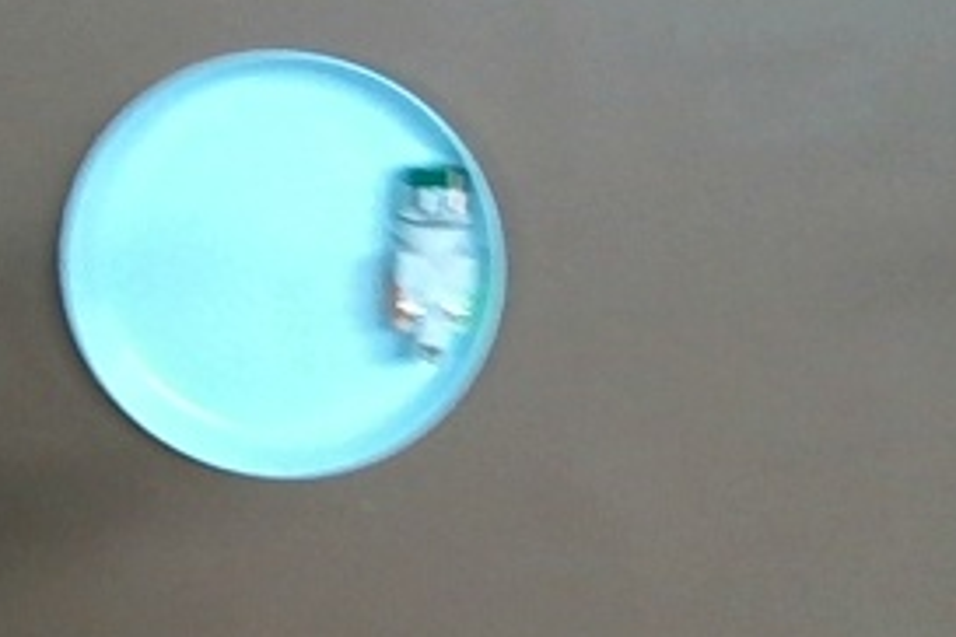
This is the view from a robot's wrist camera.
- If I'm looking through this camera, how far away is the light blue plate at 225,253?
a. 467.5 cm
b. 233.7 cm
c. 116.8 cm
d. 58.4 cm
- d
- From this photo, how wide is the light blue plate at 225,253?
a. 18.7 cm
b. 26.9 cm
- a
